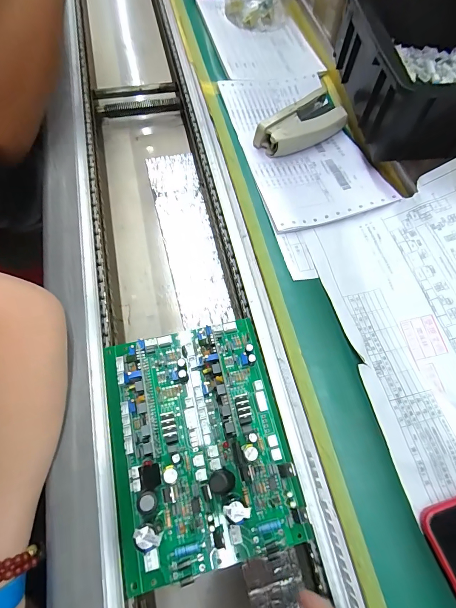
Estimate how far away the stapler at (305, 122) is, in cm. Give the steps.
Endpoints: (262, 149), (339, 104)
Physical size ≈ 10.4 cm
Size in the image = √((339 - 262)² + (149 - 104)²) = 89 px
Focal length ≈ 330 px
Depth = focal length × physical size / size in the image = 330 × 10.4 / 89 = 38.6 cm
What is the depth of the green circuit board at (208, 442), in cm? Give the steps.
Endpoints: (163, 336), (220, 569)
Physical size ≈ 18.7 cm
Size in the image = √((220 - 163)² + (569 - 336)²) = 240 px
Depth = focal length × physical size / size in the image = 330 × 18.7 / 240 = 25.7 cm
